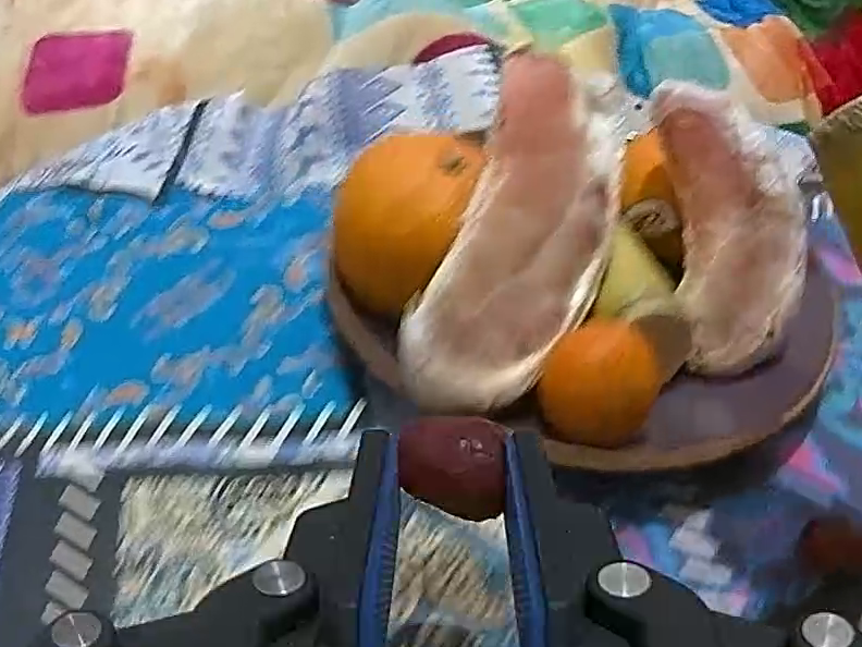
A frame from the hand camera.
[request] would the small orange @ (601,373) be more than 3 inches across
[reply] No
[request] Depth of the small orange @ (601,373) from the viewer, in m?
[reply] 0.174 meters
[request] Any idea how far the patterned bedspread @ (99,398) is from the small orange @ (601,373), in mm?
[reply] 160 millimeters
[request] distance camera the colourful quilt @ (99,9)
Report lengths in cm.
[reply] 48.0 centimeters
